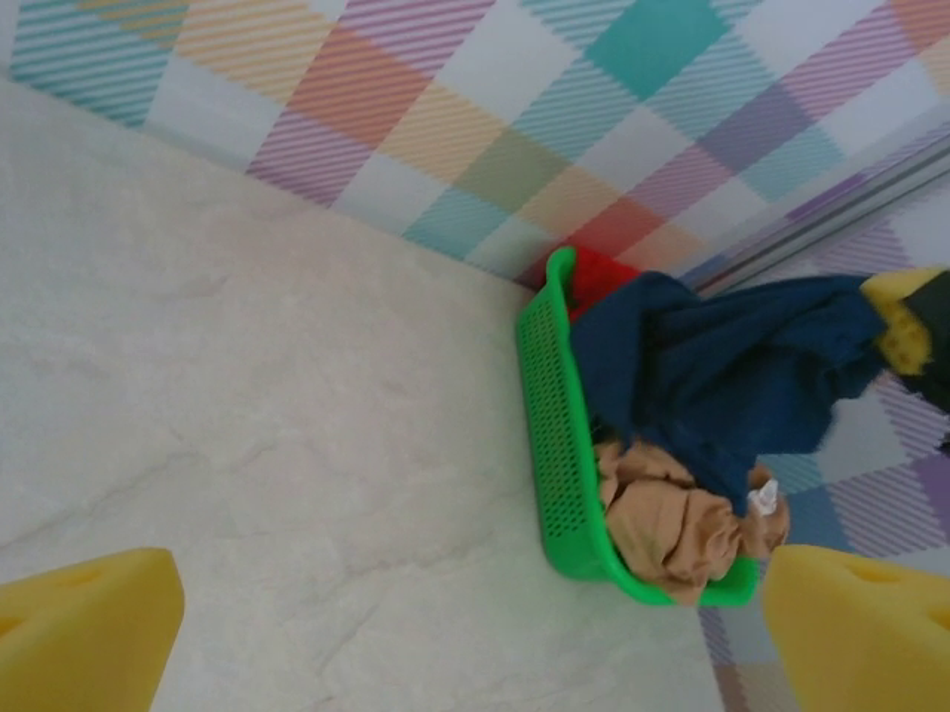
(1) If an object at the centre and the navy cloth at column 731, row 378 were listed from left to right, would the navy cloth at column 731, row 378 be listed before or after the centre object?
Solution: After
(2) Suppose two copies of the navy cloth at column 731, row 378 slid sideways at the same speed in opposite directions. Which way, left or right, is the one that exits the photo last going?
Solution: Left
